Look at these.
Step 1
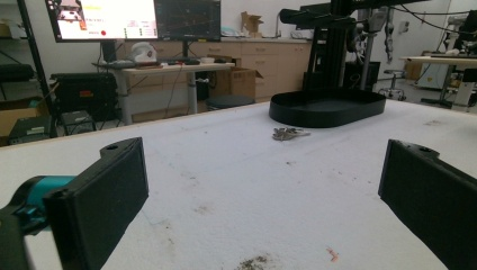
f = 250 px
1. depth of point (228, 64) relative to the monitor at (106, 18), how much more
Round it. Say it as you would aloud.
Thirty-five centimetres.
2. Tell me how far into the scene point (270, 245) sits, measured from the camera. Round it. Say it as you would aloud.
Eighteen centimetres.
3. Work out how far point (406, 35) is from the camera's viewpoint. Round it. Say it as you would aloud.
Three hundred eighty-nine centimetres.
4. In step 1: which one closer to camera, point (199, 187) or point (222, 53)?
Point (199, 187).
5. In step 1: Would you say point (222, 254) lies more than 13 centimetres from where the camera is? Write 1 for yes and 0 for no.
1
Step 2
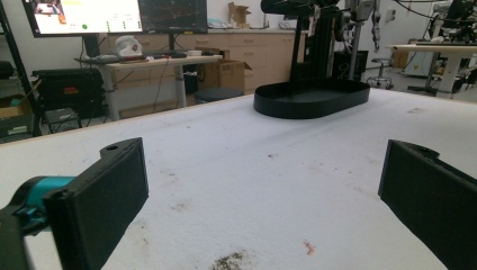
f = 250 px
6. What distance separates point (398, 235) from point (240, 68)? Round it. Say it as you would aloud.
Two hundred twenty-eight centimetres.
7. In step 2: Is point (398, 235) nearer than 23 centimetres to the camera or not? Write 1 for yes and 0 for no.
1
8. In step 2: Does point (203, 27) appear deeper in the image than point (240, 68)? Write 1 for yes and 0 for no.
0
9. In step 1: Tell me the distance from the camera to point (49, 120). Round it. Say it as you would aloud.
One hundred forty-two centimetres.
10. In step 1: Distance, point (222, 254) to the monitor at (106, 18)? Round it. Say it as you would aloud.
One hundred seventy-one centimetres.
